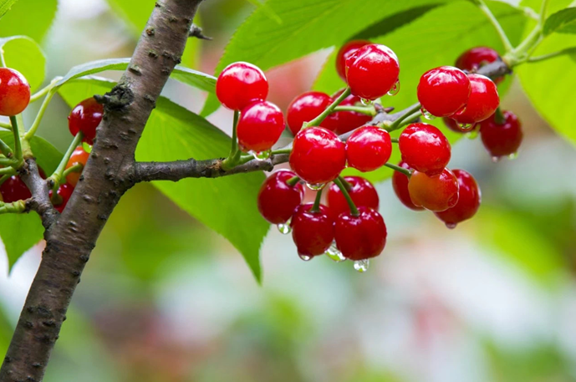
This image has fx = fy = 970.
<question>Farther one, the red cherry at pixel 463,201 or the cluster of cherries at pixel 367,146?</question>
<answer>the red cherry</answer>
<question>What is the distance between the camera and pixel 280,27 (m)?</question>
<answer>0.314 m</answer>
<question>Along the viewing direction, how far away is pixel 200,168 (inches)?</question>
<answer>9.6 in</answer>
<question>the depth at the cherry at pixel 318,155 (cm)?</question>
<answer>23.9 cm</answer>
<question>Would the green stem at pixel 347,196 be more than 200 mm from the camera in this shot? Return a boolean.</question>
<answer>true</answer>
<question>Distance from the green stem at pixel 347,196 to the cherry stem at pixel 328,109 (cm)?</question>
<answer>4.2 cm</answer>
